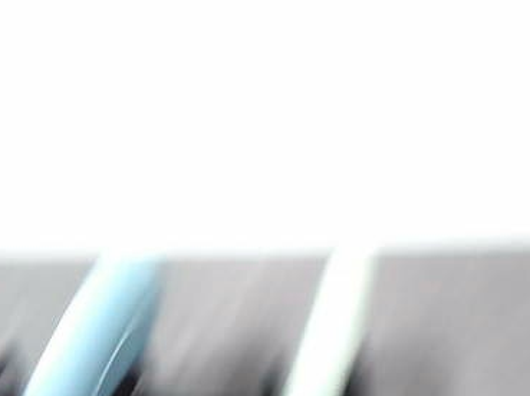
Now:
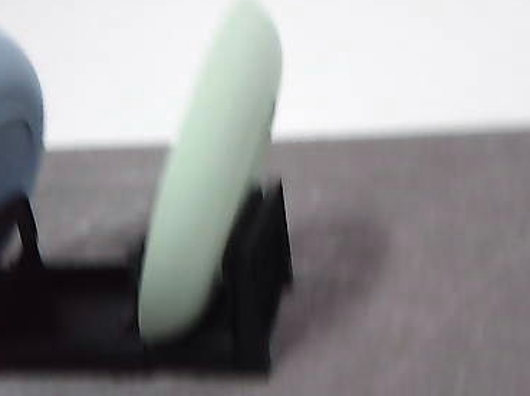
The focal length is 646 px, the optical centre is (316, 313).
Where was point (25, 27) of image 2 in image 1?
[125, 145]
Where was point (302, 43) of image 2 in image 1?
[374, 162]
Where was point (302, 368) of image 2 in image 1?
out of view
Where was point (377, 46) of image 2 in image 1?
[443, 165]
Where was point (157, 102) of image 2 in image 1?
[240, 208]
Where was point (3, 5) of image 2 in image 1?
[107, 125]
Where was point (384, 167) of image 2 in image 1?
[449, 285]
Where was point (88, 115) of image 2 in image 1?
[178, 217]
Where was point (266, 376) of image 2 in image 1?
out of view
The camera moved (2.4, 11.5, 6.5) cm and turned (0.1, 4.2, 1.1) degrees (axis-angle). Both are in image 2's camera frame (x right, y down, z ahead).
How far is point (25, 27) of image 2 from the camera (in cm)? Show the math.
Match in image 1: (125, 145)
Lens distortion: small
With the camera's turn undone = (125, 145) rotated by (-0.1, -4.2, -1.1) degrees = (69, 146)
Parallax in y = 146 - 27 = 119 px
Pixels from centre = 146 - 313 = -167 px
Depth = (focal length * move down - pixels from centre * move ahead) / parallax = (646 * 11.5 - (-167) * 6.5) / 119 = (7429 - (-1085.5)) / 119 = 8514.5 / 119 = 71.6 cm
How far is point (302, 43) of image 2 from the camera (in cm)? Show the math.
Match in image 1: (374, 162)
Lens distortion: small
With the camera's turn undone = (374, 162) rotated by (-0.1, -4.2, -1.1) degrees = (324, 163)
Parallax in y = 163 - 43 = 120 px
Pixels from centre = 163 - 313 = -150 px
Depth = (focal length * move down - pixels from centre * move ahead) / parallax = (646 * 11.5 - (-150) * 6.5) / 120 = (7429 - (-975)) / 120 = 8404 / 120 = 70.0 cm
